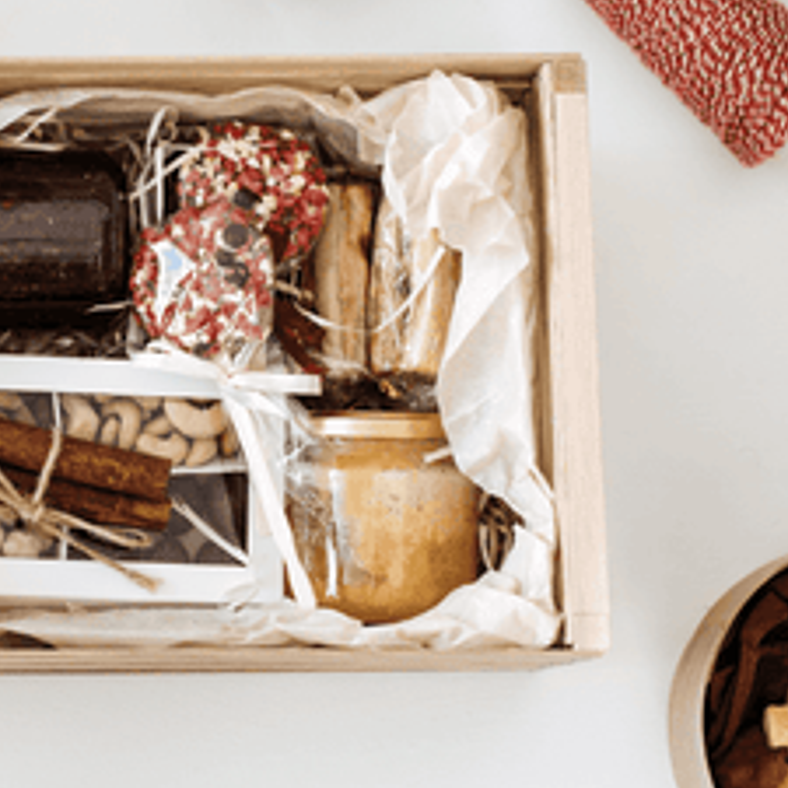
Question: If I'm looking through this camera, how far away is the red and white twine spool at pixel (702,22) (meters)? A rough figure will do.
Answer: 0.62 meters.

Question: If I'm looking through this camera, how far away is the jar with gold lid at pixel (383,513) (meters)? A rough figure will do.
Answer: 0.59 meters.

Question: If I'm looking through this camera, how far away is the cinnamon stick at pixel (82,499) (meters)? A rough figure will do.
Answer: 0.61 meters.

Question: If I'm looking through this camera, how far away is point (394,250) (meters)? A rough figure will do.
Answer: 0.61 meters.

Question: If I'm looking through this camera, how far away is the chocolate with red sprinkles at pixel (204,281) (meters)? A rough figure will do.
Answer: 0.59 meters.

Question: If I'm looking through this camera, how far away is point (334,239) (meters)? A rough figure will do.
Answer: 0.62 meters.

